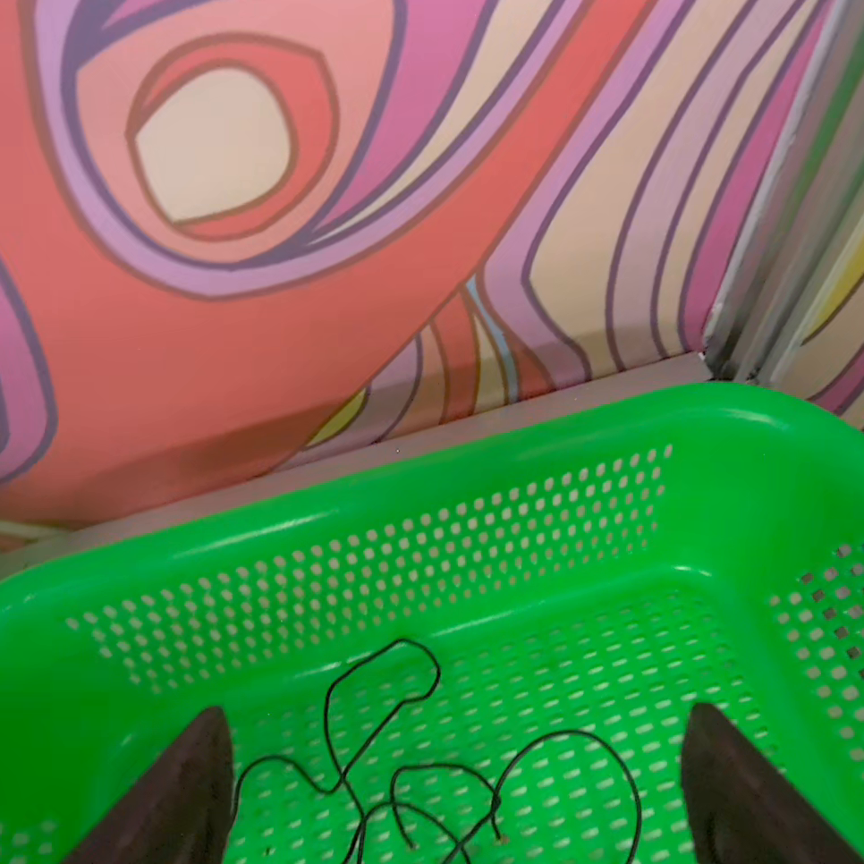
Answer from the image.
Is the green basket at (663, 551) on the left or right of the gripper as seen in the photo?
right

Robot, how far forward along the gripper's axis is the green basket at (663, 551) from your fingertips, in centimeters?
16.8cm

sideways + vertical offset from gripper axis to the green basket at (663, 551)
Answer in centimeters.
10.0cm to the right, then 10.6cm down

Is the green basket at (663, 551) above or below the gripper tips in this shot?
above

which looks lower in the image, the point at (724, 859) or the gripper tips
the point at (724, 859)

